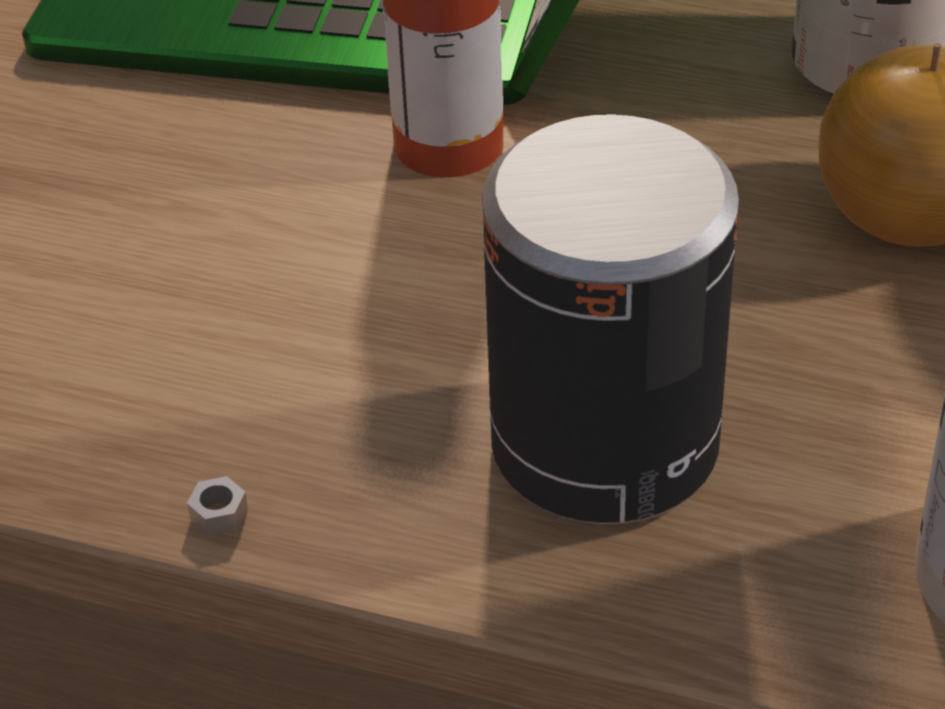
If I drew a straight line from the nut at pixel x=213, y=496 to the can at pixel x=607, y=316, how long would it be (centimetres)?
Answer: 15.3cm
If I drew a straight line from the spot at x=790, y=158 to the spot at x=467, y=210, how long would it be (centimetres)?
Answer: 12.4cm
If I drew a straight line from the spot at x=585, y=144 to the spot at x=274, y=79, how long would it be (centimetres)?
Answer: 23.9cm
